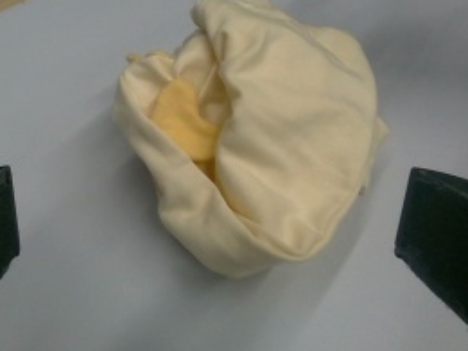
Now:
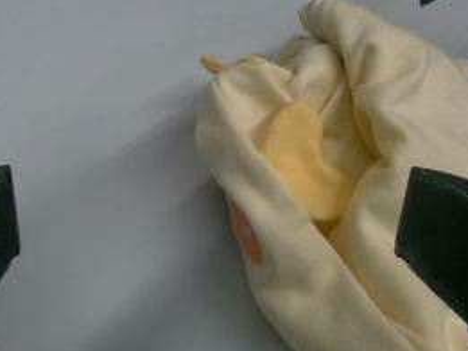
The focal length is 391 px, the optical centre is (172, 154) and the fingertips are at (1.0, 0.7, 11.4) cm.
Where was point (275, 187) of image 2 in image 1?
[162, 141]
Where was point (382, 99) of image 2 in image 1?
[229, 70]
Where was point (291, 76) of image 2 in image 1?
[173, 62]
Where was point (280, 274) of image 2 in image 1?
[170, 199]
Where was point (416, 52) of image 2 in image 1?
[258, 32]
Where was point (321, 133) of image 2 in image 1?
[197, 100]
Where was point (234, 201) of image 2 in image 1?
[139, 155]
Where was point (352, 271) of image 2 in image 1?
[220, 190]
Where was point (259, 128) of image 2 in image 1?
[152, 102]
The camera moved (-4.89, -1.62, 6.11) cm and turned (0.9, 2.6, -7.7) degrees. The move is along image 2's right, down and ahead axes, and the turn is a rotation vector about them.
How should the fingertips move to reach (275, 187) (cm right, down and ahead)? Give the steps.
Same point in image 1: (162, 141)
Lens distortion: small
Corrected for the turn = (162, 141) rotated by (-0.9, -2.6, 7.7) degrees = (146, 145)
Parallax in x = 146 − 275 = -129 px
Pixels from centre = 146 − 172 = -26 px
Depth = (focal length × move right − pixels from centre × move ahead) ÷ parallax = (391 × (-4.89) − (-26) × 6.11) ÷ (-129) = (-1911.99 − (-158.86)) ÷ (-129) = -1753.13 ÷ (-129) = 13.6 cm
Right of the camera = (x − centre x) × depth ÷ focal length = (275 − 172) × 13.6 ÷ 391 = 3.6 cm
Down from the camera = (y − centre y) × depth ÷ focal length = (187 − 154) × 13.6 ÷ 391 = 1.1 cm
Offset = (right, down, depth) − fingertips = (3.6, 1.1, 13.6) − (1.0, 0.7, 11.4) = (2.6, 0.4, 2.2) cm
Would closing now pinch that exact spot? no
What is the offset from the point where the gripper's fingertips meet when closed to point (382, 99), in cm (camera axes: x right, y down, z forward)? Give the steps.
Same point in image 1: (229, 70)
Lens distortion: small
Corrected for the turn = (229, 70) rotated by (-0.9, -2.6, 7.7) degrees = (221, 84)
Parallax in x = 221 − 382 = -161 px
Pixels from centre = 221 − 172 = 49 px
Depth = (focal length × move right − pixels from centre × move ahead) ÷ parallax = (391 × (-4.89) − 49 × 6.11) ÷ (-161) = (-1911.99 − 299.39) ÷ (-161) = -2211.38 ÷ (-161) = 13.7 cm
Right of the camera = (x − centre x) × depth ÷ focal length = (382 − 172) × 13.7 ÷ 391 = 7.4 cm
Down from the camera = (y − centre y) × depth ÷ focal length = (99 − 154) × 13.7 ÷ 391 = -1.9 cm
Offset = (right, down, depth) − fingertips = (7.4, -1.9, 13.7) − (1.0, 0.7, 11.4) = (6.4, -2.6, 2.3) cm
Would closing now pinch that exact spot? no
